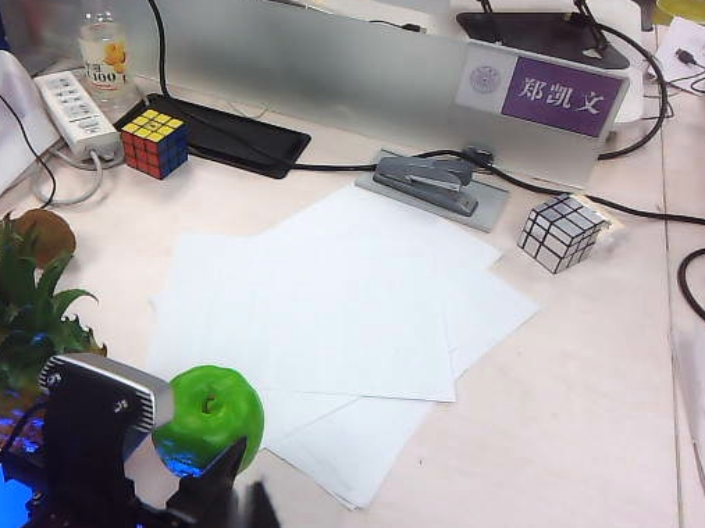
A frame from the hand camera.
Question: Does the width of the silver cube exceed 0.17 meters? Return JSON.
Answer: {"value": false}

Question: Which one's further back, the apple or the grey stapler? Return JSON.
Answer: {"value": "grey stapler"}

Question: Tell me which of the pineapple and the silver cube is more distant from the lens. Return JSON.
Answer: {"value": "silver cube"}

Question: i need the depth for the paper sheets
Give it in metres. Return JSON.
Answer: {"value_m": 0.682}

